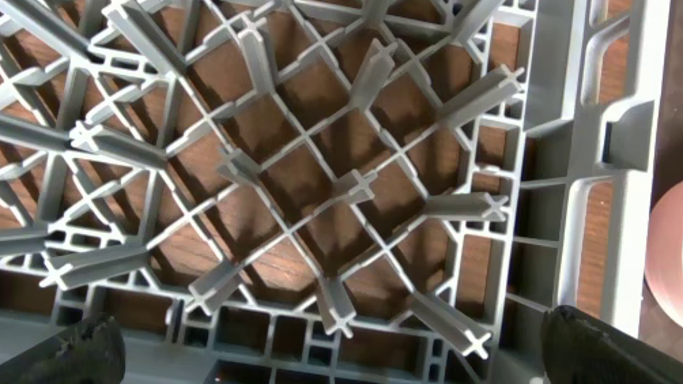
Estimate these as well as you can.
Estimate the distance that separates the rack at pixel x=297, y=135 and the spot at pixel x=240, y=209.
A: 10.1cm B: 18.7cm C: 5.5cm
C: 5.5cm
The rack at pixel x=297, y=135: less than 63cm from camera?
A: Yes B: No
A: Yes
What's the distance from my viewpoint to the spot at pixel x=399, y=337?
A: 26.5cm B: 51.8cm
A: 26.5cm
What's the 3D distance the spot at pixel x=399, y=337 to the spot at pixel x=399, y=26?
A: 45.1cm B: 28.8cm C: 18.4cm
C: 18.4cm
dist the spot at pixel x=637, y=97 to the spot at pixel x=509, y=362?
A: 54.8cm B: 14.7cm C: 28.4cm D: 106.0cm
B: 14.7cm
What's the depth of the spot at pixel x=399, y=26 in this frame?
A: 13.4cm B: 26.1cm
B: 26.1cm
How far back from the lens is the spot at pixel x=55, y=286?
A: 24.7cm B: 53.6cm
A: 24.7cm
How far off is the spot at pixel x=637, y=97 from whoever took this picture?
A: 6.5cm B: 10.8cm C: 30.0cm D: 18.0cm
D: 18.0cm
